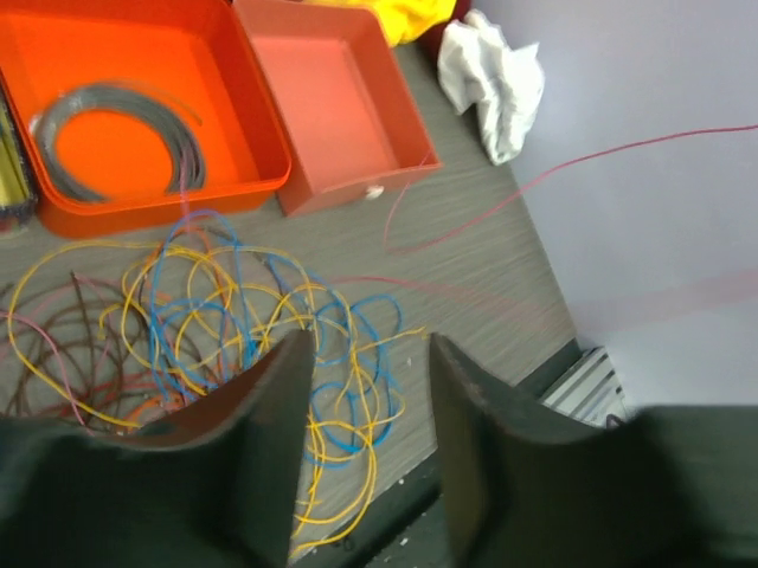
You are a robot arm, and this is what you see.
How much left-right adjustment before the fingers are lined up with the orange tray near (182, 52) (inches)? left: 6.9 inches
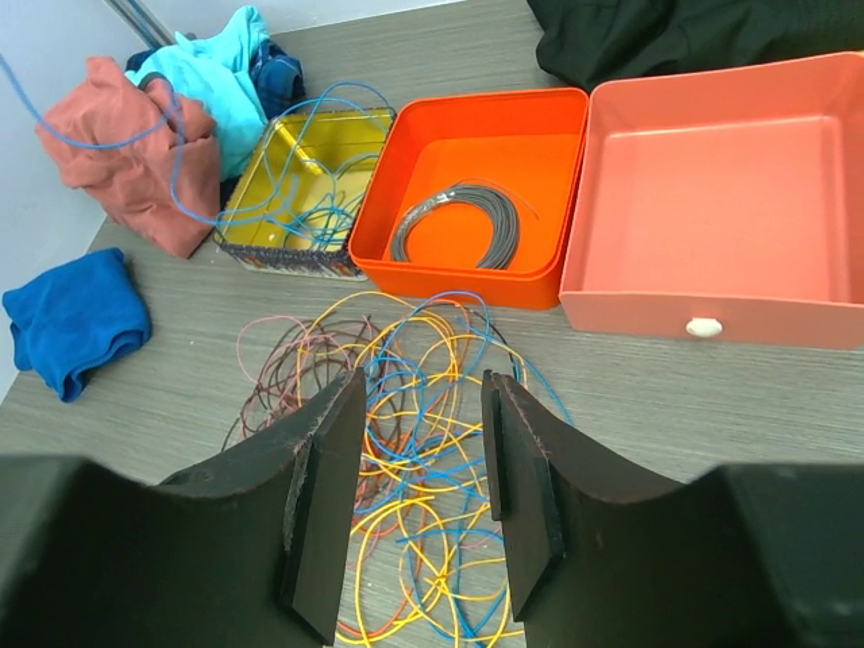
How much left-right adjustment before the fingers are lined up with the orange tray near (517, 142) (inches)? right: 3.2 inches
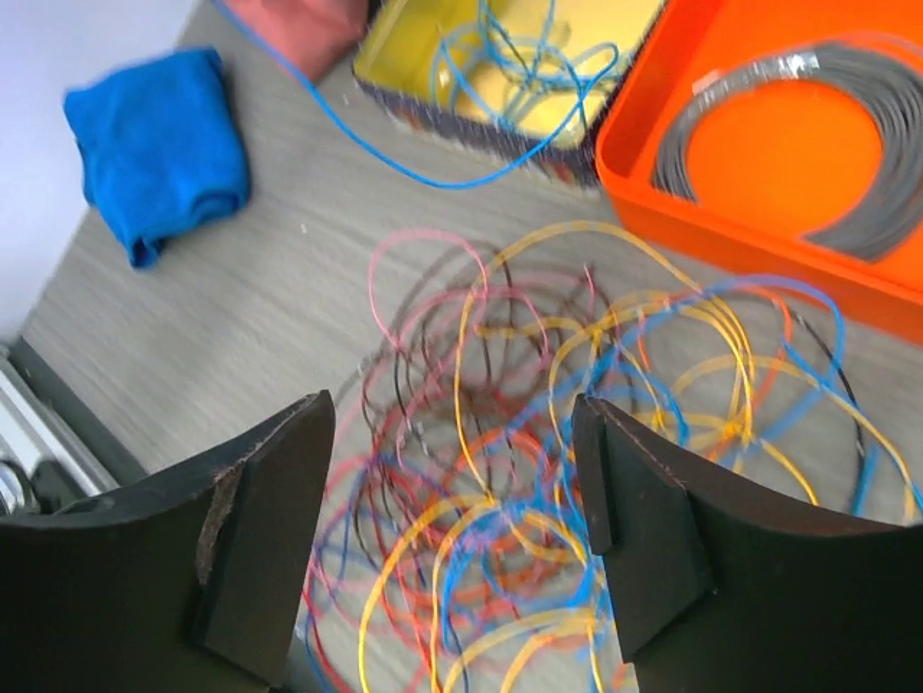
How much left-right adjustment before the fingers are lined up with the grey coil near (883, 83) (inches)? right: 7.7 inches
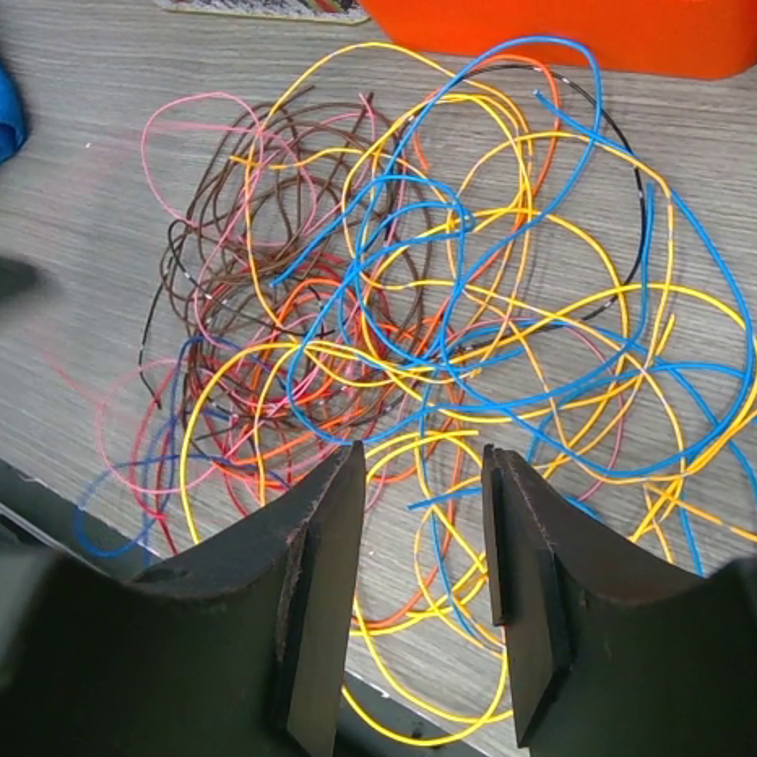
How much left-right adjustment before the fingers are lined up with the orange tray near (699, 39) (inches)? right: 3.8 inches
